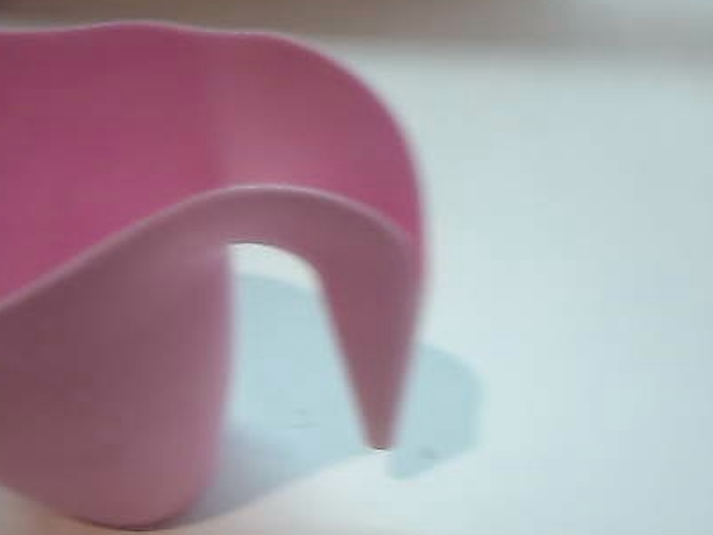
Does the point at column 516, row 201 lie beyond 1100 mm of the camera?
no
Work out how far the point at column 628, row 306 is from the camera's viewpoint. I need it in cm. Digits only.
40.9
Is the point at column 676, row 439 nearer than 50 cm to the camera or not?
yes
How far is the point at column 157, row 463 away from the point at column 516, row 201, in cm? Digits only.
25.7
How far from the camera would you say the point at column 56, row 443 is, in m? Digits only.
0.240
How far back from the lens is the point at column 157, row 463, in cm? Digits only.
29.0
